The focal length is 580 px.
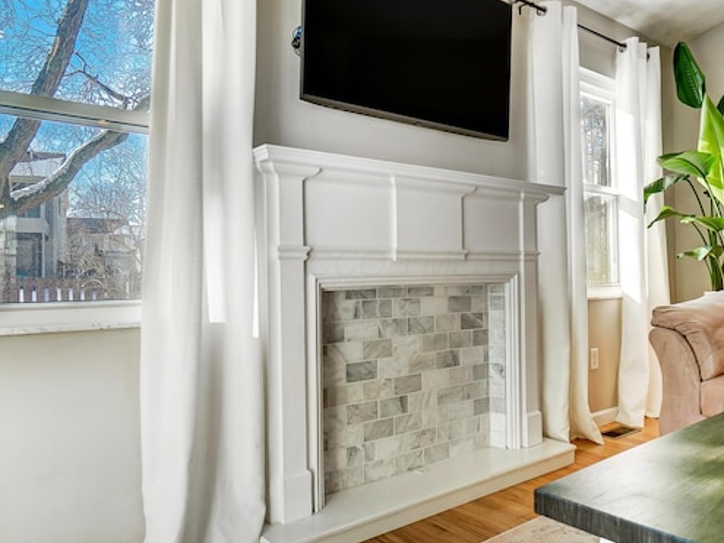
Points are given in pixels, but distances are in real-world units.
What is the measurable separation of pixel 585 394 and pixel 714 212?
5.36ft

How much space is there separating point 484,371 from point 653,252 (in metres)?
1.66

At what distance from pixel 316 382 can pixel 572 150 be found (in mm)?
1907

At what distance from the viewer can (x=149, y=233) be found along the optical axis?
5.75 feet

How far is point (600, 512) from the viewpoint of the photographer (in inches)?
41.6

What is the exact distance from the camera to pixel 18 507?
166cm

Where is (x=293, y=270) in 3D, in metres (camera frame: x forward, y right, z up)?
(1.97, -0.23, 0.01)

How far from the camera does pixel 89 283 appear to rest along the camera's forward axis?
1806mm

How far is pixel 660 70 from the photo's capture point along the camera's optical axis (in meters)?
3.72

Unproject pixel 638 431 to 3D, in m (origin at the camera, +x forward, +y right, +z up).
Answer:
(3.20, 1.57, -0.90)

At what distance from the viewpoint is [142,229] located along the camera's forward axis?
6.24 ft

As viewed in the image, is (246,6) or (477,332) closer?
(246,6)

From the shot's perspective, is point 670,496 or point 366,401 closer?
point 670,496

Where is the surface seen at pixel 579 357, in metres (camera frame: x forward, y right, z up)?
(3.02, 1.16, -0.46)

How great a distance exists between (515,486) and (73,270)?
6.12 ft

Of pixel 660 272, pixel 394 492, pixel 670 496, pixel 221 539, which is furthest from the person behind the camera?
pixel 660 272

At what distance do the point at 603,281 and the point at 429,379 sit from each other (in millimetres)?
1631

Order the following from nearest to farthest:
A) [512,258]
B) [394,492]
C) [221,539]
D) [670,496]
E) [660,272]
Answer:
[670,496] → [221,539] → [394,492] → [512,258] → [660,272]

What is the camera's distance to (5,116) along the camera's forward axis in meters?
1.68

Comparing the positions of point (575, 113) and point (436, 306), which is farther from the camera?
point (575, 113)

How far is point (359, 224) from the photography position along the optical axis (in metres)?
2.14

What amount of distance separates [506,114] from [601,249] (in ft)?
4.09

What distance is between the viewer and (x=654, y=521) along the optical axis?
39.7 inches
